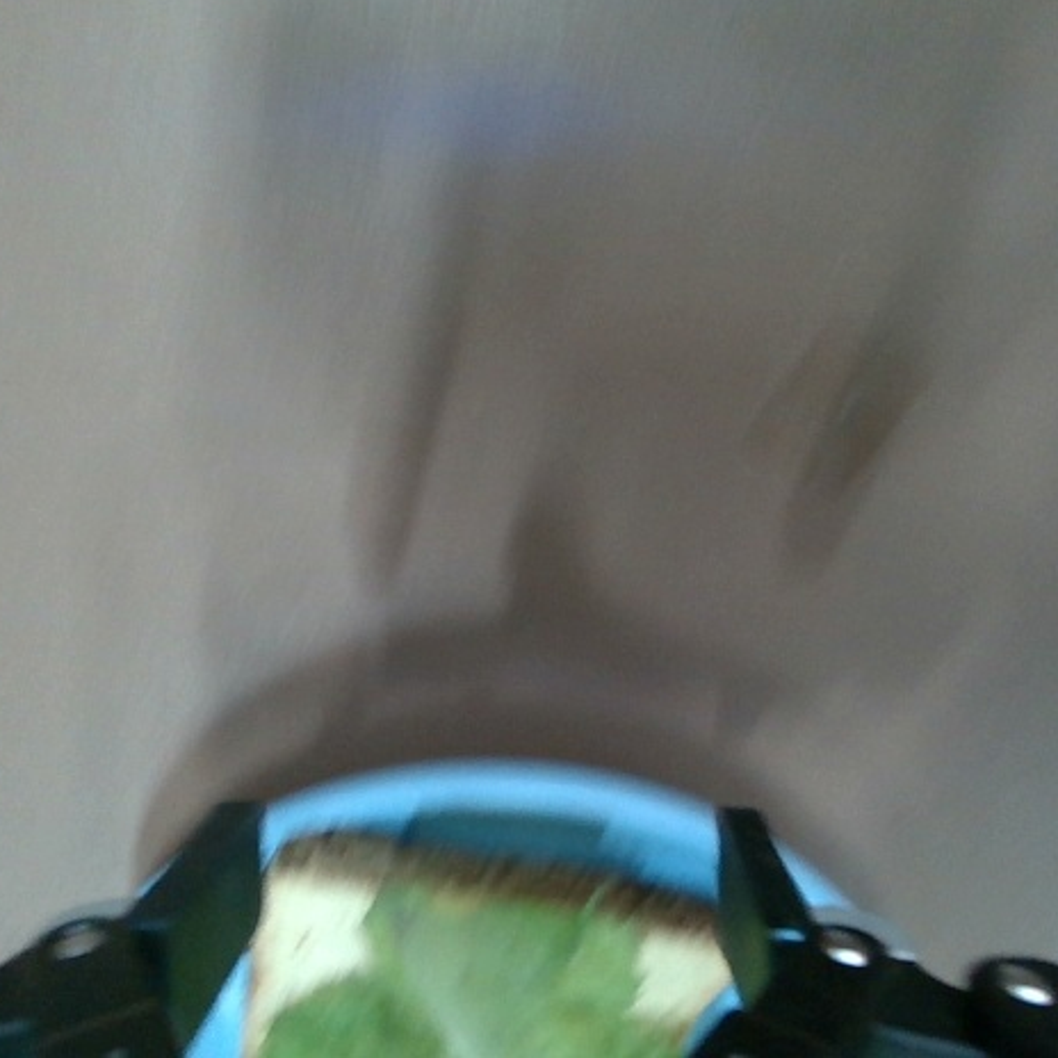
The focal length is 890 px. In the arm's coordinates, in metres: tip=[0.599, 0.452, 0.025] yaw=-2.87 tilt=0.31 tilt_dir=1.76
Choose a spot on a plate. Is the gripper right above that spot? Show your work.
Plate: at (505, 796)
Where the gripper would land: (502, 783)
Offset right in the image ≈ 0.000 m
Offset up in the image ≈ -0.002 m
Image right, in the arm's axes = (cos(yaw), sin(yaw)) = (cos(-2.87), sin(-2.87)) = (-0.963, -0.268)
Image up, in the arm's axes = (-sin(yaw), cos(yaw)) = (0.268, -0.963)
Move = offset right × image right + offset up × image up = 0.000 × (-0.963, -0.268) + (-0.002) × (0.268, -0.963) = (-0.001, 0.002) m
New position = tip + move = (0.599, 0.452) + (-0.001, 0.002) = (0.598, 0.454) m
Distance to move = √((-0.001)² + 0.002²) = 0.002 m
Lined up (within 0.02 m)? 0.002 < 0.02, so yes
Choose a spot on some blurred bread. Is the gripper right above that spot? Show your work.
Blurred bread: at (311, 933)
Where the gripper would land: (502, 783)
Offset right in the image ≈ -0.040 m
Offset up in the image ≈ -0.033 m
Image right, in the arm's axes = (cos(yaw), sin(yaw)) = (cos(-2.87), sin(-2.87)) = (-0.963, -0.268)
Image up, in the arm's axes = (-sin(yaw), cos(yaw)) = (0.268, -0.963)
Move = offset right × image right + offset up × image up = -0.040 × (-0.963, -0.268) + (-0.033) × (0.268, -0.963) = (0.030, 0.042) m
New position = tip + move = (0.599, 0.452) + (0.030, 0.042) = (0.629, 0.494) m
Distance to move = √(0.030² + 0.042²) = 0.052 m
Lined up (within 0.02 m)? 0.052 ≥ 0.02, so no
